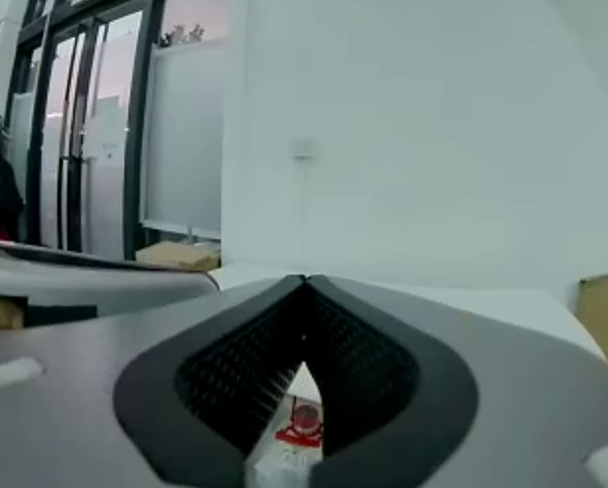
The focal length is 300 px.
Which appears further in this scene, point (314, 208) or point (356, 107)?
point (314, 208)

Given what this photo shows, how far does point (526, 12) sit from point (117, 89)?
2571 mm

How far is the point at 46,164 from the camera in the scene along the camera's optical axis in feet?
7.594

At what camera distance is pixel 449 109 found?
90.9 cm

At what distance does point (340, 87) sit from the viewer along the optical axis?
3.337 feet

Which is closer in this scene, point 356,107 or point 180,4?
point 356,107

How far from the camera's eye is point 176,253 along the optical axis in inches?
48.46

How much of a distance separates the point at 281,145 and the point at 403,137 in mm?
488

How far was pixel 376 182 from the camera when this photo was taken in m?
1.067

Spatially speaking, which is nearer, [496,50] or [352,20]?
[496,50]

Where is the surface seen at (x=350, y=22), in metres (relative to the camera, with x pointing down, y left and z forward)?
(-0.845, -0.183, 0.931)

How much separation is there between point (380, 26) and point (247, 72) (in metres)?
0.603

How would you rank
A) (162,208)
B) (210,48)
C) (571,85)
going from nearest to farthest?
(571,85) → (210,48) → (162,208)

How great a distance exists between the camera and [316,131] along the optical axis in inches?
43.04

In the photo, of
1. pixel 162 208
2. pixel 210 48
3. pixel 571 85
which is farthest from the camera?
pixel 162 208

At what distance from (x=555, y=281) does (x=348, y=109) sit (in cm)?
101.3

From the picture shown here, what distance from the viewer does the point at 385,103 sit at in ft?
3.209

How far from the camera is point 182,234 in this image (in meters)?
1.883

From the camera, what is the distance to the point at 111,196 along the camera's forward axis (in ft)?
6.727

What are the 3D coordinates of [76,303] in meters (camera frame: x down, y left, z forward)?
(0.021, 0.063, 0.077)

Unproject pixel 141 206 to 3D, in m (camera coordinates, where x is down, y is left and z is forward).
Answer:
(-0.203, 1.123, 1.949)

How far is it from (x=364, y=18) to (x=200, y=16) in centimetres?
128.5

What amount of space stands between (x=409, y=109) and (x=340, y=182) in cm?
37.8
